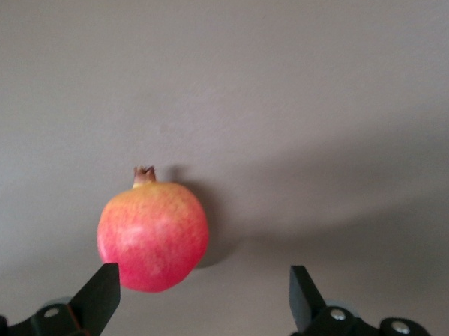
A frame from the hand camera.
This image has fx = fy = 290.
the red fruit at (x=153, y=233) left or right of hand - left
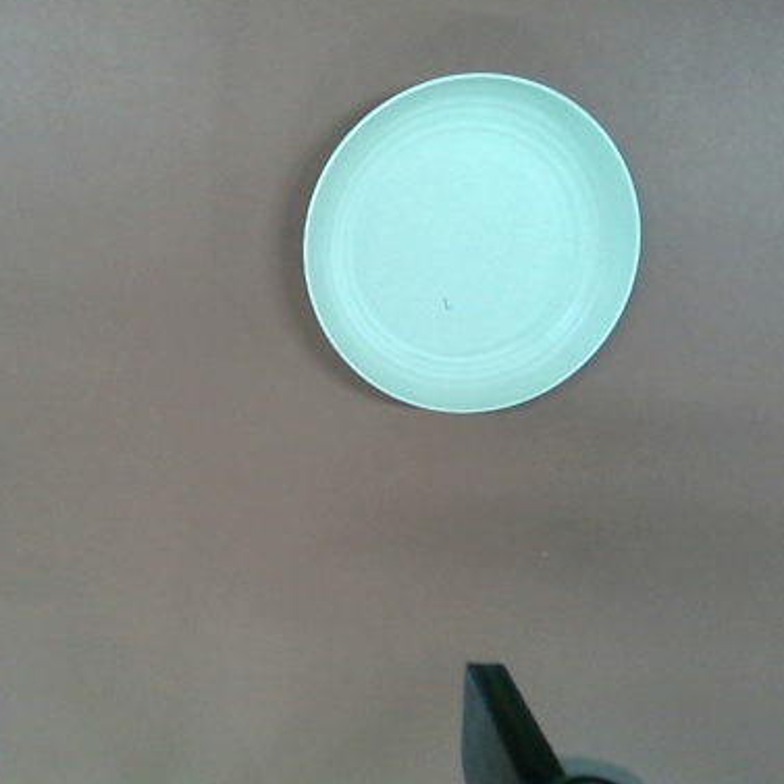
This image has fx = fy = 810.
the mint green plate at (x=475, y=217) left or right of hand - right
